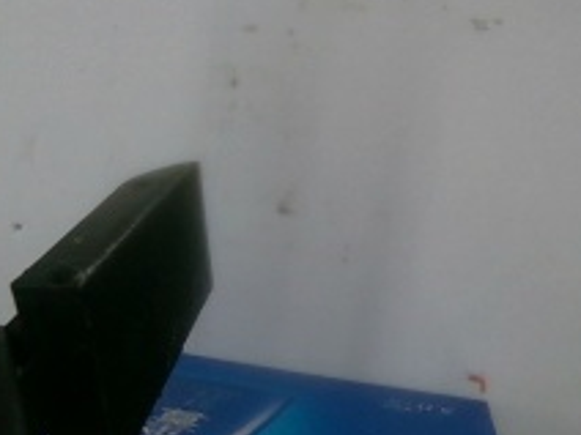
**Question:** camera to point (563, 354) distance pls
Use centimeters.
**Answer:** Roughly 29.1 cm.

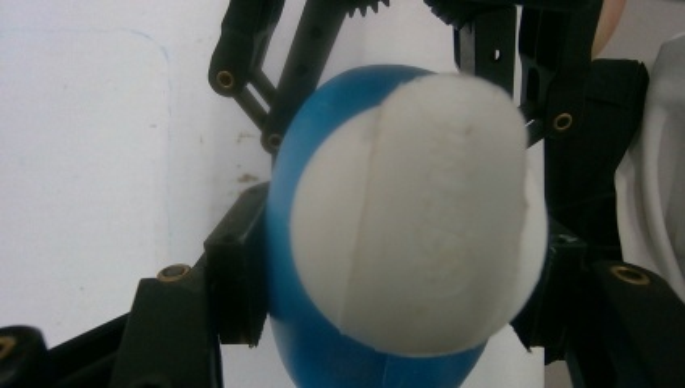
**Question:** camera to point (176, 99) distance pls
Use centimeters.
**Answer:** Roughly 27.5 cm.

